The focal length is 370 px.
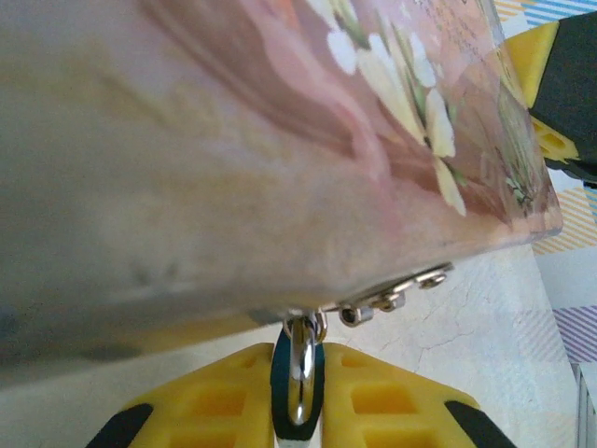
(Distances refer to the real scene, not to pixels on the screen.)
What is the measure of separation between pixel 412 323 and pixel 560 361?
39.8 cm

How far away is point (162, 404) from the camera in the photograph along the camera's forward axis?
6.3 centimetres

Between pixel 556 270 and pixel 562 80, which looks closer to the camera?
pixel 562 80

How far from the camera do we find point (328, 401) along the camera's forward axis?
0.06 meters

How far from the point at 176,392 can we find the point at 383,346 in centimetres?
13.7

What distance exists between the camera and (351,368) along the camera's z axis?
7.5 cm

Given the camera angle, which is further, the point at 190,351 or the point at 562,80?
the point at 562,80

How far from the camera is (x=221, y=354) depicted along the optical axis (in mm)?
115

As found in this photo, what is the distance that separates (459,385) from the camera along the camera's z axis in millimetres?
235

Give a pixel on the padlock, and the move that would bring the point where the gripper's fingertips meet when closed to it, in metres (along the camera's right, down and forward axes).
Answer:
(299, 378), offset (0.000, -0.007, -0.026)

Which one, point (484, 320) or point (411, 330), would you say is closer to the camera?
point (411, 330)

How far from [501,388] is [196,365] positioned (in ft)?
0.92

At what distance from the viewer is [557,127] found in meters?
0.14

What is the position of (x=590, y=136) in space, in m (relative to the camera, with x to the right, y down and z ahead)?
(0.117, -0.035, 0.142)

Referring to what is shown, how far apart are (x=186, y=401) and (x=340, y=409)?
0.090ft

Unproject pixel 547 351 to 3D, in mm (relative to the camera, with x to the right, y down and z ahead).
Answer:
(302, 150, 430)

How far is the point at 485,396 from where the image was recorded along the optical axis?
0.26 metres

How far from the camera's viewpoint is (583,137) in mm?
143
